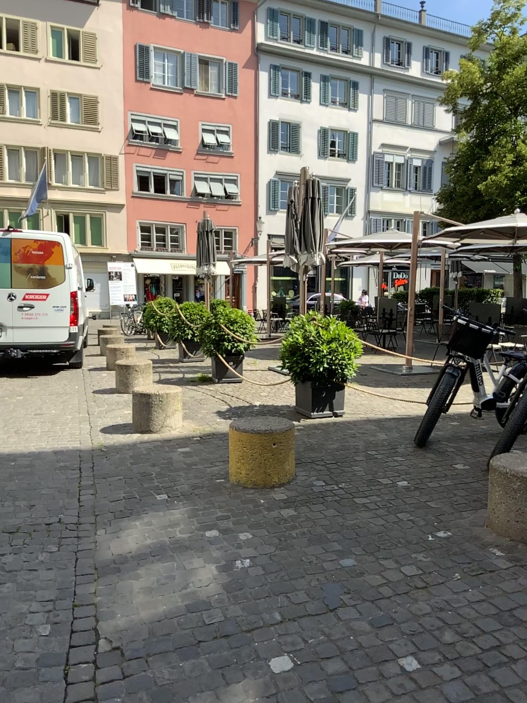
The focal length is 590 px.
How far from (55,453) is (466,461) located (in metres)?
3.39

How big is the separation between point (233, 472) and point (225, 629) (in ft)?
5.99

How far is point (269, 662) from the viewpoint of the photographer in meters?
2.25

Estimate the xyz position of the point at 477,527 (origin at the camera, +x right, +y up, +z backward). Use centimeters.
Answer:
(127, -106, -348)

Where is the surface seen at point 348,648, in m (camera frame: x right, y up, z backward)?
(0.33, -1.18, -2.32)

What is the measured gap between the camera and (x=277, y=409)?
4.70 meters

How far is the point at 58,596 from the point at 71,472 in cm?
183

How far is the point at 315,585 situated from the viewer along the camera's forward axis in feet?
9.23

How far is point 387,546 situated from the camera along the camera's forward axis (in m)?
3.22

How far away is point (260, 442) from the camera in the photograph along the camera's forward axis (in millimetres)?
4207

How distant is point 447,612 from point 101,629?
1.49 m

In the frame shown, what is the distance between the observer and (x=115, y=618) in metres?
2.54

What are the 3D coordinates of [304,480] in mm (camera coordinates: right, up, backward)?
(293, -959, -4285)

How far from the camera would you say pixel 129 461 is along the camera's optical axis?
4.75m

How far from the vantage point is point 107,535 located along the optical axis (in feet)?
11.0

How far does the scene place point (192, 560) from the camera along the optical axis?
10.1 feet
